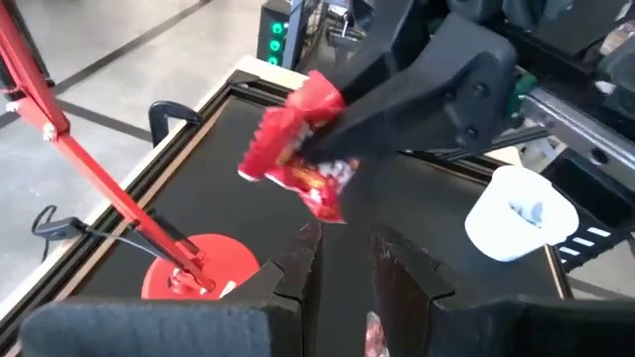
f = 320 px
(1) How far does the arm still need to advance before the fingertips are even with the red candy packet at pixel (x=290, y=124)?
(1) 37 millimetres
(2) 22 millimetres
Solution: 2
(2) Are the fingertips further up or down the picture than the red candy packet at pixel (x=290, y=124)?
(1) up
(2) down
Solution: 2
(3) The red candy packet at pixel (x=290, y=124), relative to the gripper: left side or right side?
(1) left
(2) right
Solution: 1
